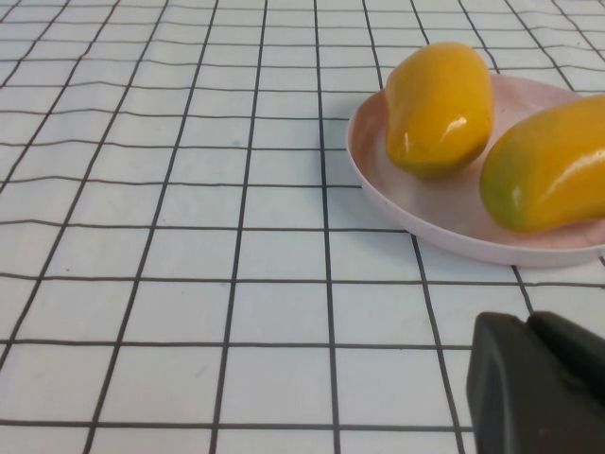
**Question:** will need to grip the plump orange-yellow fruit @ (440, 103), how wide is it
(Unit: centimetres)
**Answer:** 5.7 centimetres

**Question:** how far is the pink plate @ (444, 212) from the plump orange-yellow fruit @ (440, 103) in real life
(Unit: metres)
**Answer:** 0.059 metres

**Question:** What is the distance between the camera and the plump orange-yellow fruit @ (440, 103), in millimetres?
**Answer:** 305 millimetres

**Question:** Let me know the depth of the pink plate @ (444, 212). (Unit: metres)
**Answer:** 0.317 metres

